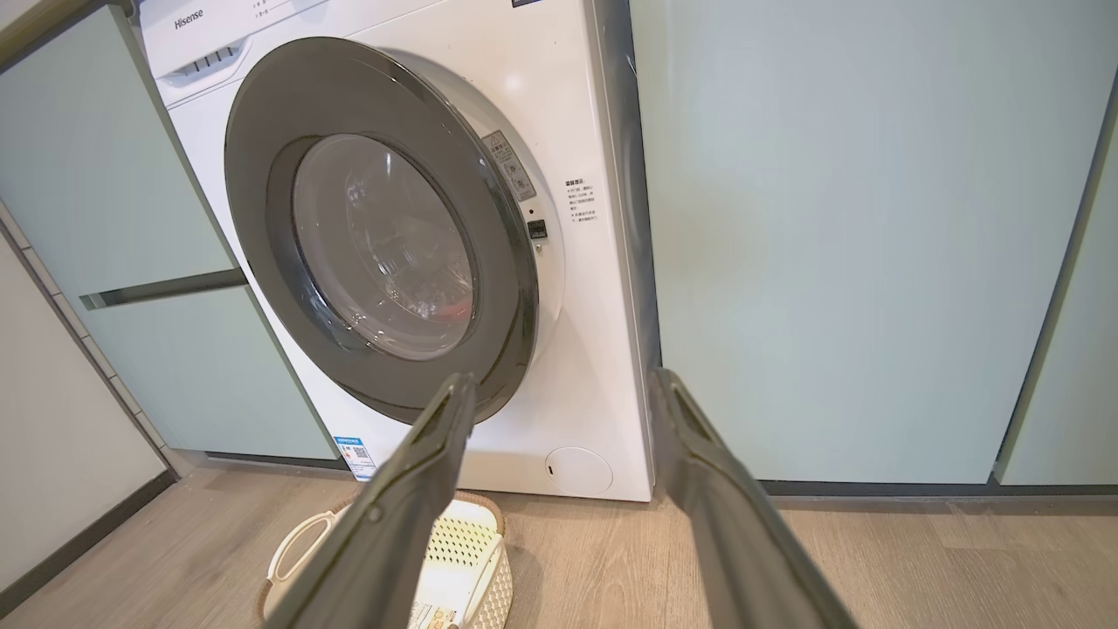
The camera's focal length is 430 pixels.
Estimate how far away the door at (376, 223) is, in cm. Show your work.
Real span ~ 51.5 cm
Edges: (265, 57), (500, 408)
Span in pixels = sqrt((500 - 265)**2 + (408 - 57)**2) = 422 px
Depth = focal length * real span / span in pixels = 430 * 51.5 / 422 = 52.5 cm
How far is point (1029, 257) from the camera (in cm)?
42.3
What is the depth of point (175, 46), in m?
0.52
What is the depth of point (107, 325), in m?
0.87
